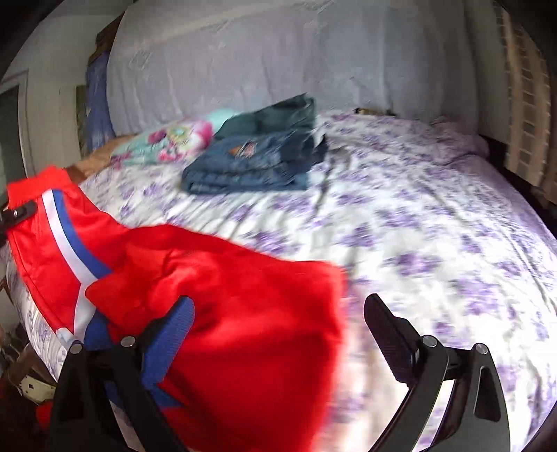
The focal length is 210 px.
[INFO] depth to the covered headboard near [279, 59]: 25.3 in
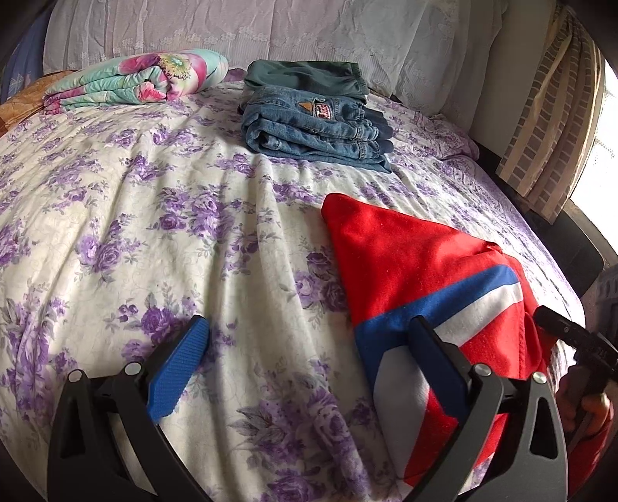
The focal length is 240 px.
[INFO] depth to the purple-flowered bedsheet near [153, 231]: 5.1 in
